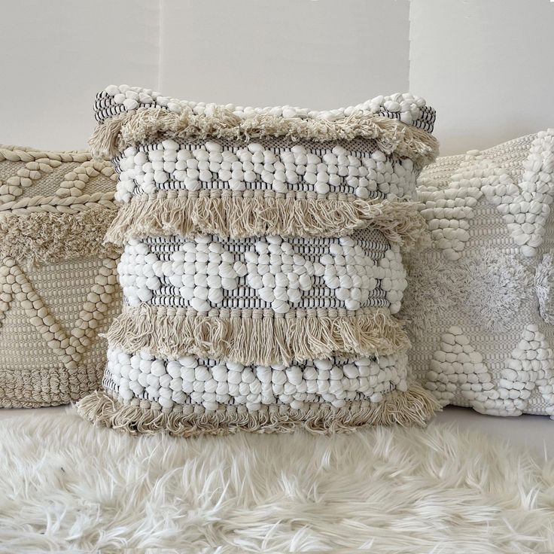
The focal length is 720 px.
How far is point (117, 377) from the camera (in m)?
0.956
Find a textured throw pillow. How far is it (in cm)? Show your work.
Position in the image: (260, 263)
Endpoints: (232, 429), (287, 107)
Apparent size = sqrt((287 - 232)**2 + (429 - 107)**2) = 327 px
True size ~ 43.0 cm
Depth = focal length * true size / apparent size = 720 * 43.0 / 327 = 94.7 cm
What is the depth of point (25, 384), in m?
1.067
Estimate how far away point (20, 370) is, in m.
1.068
